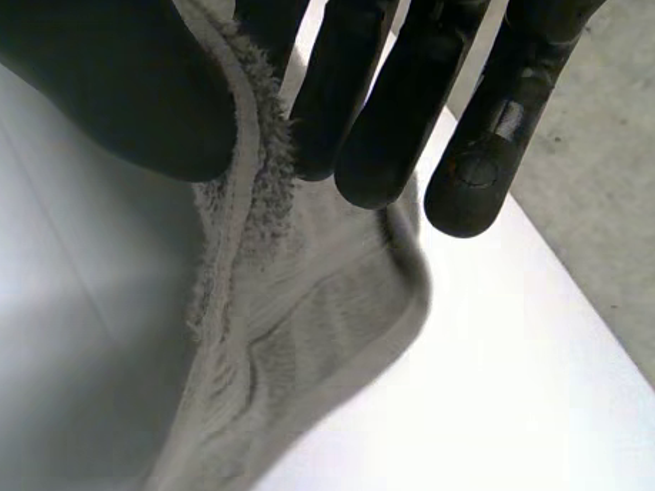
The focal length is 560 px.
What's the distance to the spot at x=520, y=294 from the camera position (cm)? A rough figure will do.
58 cm.
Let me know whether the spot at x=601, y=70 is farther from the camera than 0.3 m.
yes
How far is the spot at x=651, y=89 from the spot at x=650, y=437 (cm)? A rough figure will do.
Around 35 cm.
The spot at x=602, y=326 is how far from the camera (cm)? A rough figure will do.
I'd say 65 cm.
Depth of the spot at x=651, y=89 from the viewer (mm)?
578 mm from the camera.
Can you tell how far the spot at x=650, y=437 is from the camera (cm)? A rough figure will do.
I'd say 60 cm.
